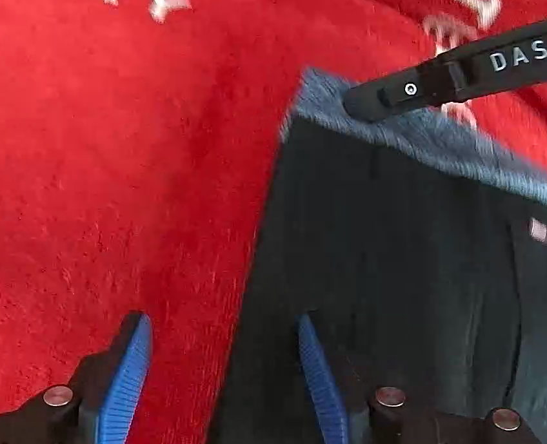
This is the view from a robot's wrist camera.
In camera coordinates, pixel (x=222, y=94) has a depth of 19.5 centimetres.
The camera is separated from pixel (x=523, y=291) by 16.4 centimetres.
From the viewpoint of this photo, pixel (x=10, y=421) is 6.4 centimetres away.
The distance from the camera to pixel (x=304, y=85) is 17.8 centimetres.
